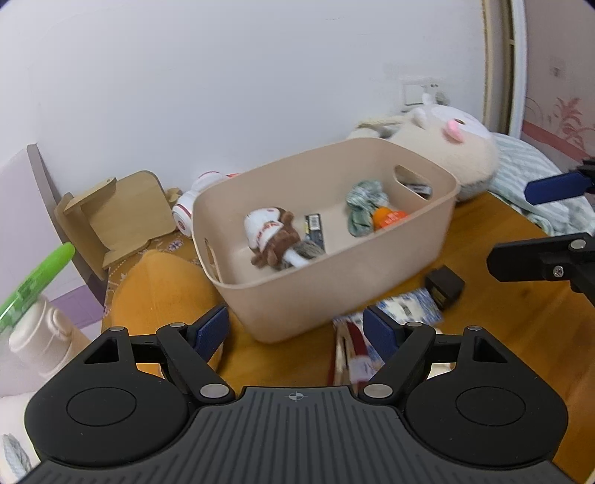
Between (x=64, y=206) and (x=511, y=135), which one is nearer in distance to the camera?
(x=64, y=206)

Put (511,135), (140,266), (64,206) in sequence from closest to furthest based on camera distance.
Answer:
1. (140,266)
2. (64,206)
3. (511,135)

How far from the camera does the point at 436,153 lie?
1.180 feet

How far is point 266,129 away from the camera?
20.00 inches

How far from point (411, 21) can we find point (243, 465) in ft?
2.46

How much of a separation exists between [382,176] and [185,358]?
0.41 meters

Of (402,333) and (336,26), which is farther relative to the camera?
(336,26)

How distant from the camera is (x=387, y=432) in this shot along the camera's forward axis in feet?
0.14

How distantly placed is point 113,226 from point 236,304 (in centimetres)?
37.6

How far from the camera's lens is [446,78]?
1.887ft

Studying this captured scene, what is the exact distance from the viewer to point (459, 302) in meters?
0.29

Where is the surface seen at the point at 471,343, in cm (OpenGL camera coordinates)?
(6.0, -3.4, -7.8)

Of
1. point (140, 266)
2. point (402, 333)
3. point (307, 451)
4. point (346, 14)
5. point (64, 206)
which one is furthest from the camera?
point (346, 14)

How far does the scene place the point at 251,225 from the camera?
35.4cm

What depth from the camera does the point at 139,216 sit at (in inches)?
17.58

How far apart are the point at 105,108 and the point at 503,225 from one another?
0.71m

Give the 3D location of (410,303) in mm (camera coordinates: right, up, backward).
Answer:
(123, -65, -280)

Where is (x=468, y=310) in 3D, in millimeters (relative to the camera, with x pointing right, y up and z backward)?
(205, -79, -281)

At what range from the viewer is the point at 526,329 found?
237mm

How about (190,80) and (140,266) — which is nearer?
(140,266)

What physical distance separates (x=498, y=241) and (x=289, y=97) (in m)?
0.45

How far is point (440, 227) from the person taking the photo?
0.28 meters

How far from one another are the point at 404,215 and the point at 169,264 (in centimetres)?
30.7
